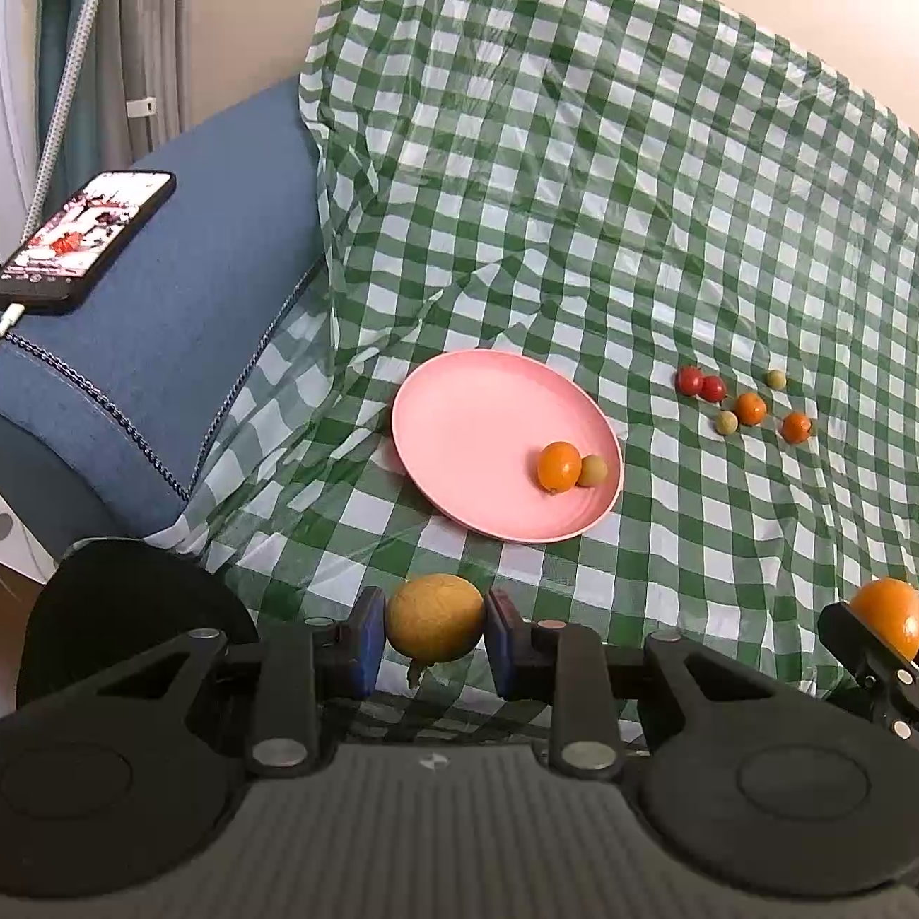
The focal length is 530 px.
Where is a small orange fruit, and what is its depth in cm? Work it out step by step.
Location: (558, 464)
Opposite edges: (559, 442), (559, 491)
Apparent size = 491 - 442 = 49 px
Physical size: about 4.0 cm
Depth = focal length * physical size / apparent size = 530 * 4.0 / 49 = 43.3 cm
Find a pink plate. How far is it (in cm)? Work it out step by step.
Location: (472, 416)
Opposite edges: (403, 382), (608, 511)
Apparent size = sqrt((608 - 403)^2 + (511 - 382)^2) = 242 px
Physical size: about 19.8 cm
Depth = focal length * physical size / apparent size = 530 * 19.8 / 242 = 43.4 cm
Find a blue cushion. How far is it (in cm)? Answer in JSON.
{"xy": [119, 390], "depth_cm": 24.8}
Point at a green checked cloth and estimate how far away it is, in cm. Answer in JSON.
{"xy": [625, 193], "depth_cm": 59.2}
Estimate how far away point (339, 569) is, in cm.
35.6
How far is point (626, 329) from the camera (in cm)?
58.7
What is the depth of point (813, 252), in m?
0.585
